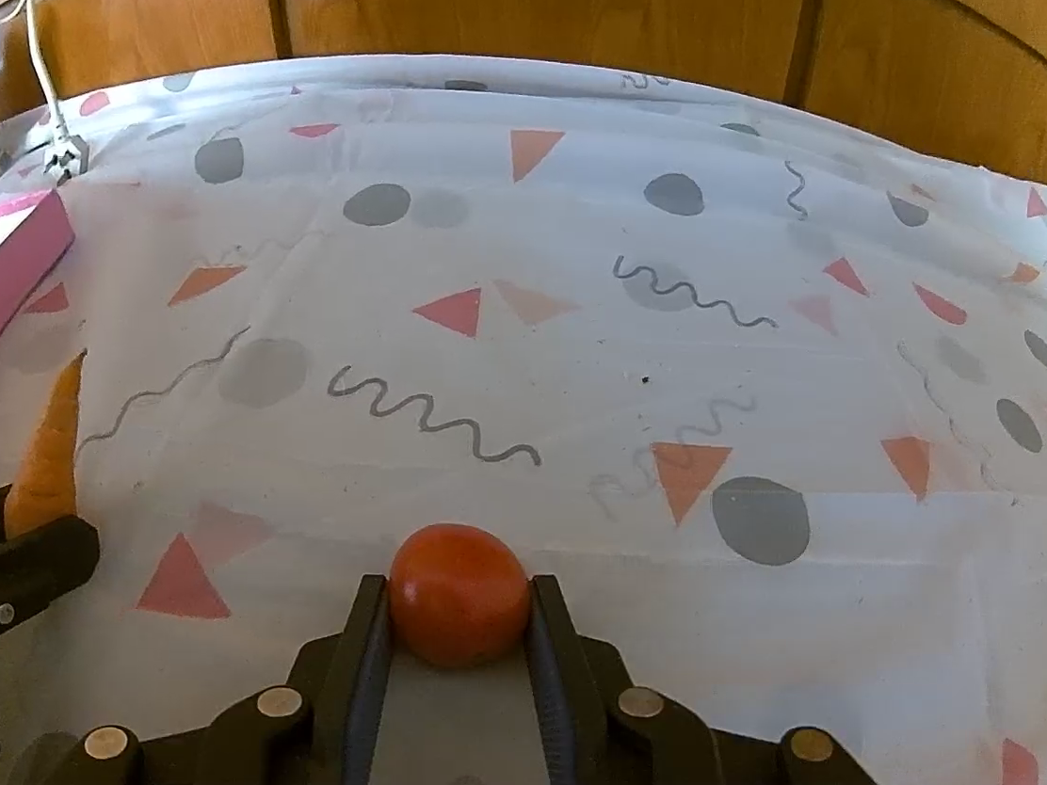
(1) To get the carrot to the red tomato @ (459,592), which way does it have to go in the frame: down or up?
Solution: down
(2) Estimate the width of the red tomato @ (459,592): is it above 50 millimeters? Write 1 for yes and 0 for no.
Solution: 0
(3) Which horizontal direction in the frame leads the carrot to the red tomato @ (459,592)?
Solution: right
